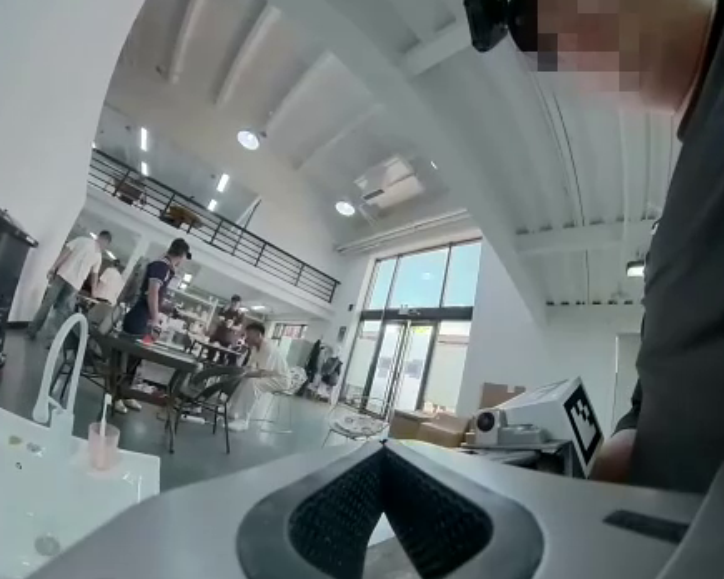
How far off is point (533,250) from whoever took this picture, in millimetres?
approx. 2062 millimetres
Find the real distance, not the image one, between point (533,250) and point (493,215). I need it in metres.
approx. 0.650 metres
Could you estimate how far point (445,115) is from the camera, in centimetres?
approx. 134.4 centimetres
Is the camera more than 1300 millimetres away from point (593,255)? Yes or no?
yes
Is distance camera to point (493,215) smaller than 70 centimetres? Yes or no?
no
